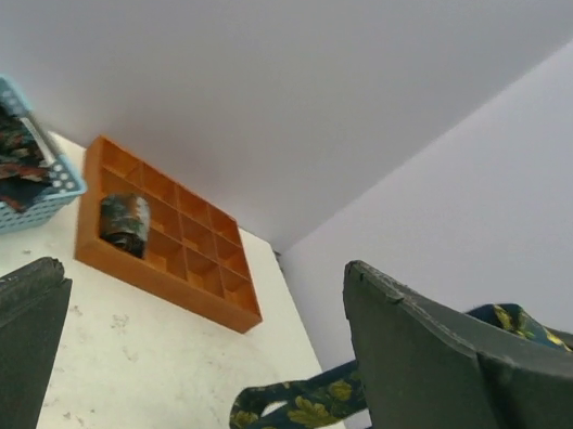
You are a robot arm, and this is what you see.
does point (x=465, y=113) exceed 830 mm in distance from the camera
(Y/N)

Y

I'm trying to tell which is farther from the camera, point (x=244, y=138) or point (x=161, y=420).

point (x=244, y=138)

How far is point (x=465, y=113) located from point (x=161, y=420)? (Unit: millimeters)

886 mm

